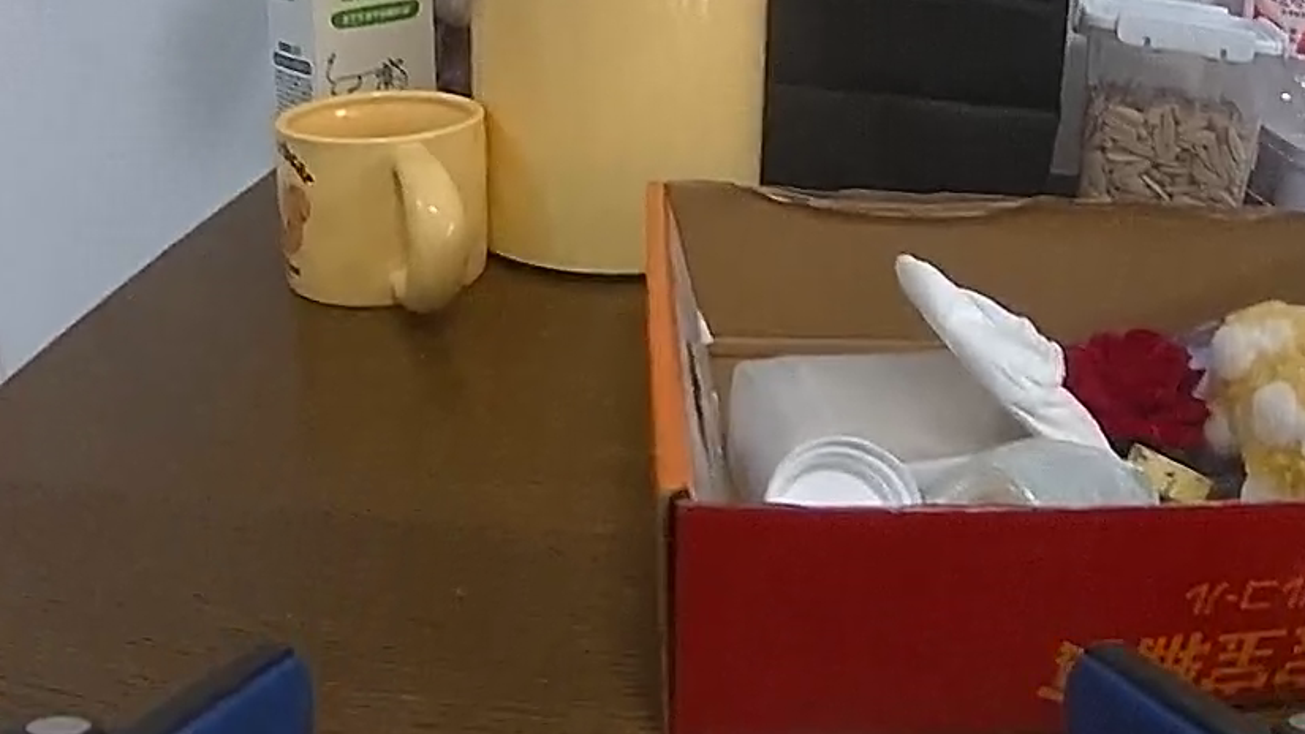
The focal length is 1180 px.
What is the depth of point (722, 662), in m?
0.251
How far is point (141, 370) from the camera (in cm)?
44.0
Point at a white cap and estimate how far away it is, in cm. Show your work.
Position in the image: (835, 467)
Edge pixels: (772, 472), (910, 472)
Span in pixels = 910 − 772 = 138 px
True span ≈ 3.6 cm
Distance from the camera = focal length × true span / span in pixels = 1180 × 3.6 / 138 = 30.8 cm
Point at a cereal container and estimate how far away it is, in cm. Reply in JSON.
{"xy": [1177, 75], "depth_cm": 59.5}
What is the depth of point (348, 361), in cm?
45.3
